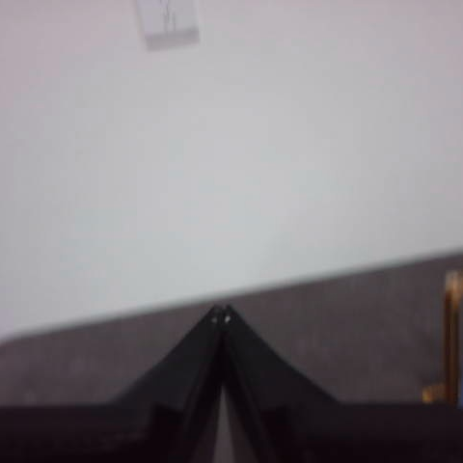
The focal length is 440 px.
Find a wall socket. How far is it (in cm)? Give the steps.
Position in the image: (167, 20)
Opposite edges: (138, 26), (196, 18)
Size in the image = sqrt((196 - 138)^2 + (26 - 18)^2) = 59 px
Actual size ≈ 8.9 cm
Depth = focal length * actual size / size in the image = 440 * 8.9 / 59 = 66.4 cm
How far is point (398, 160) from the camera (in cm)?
76.7
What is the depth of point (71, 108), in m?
0.70
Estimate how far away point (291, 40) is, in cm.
69.3
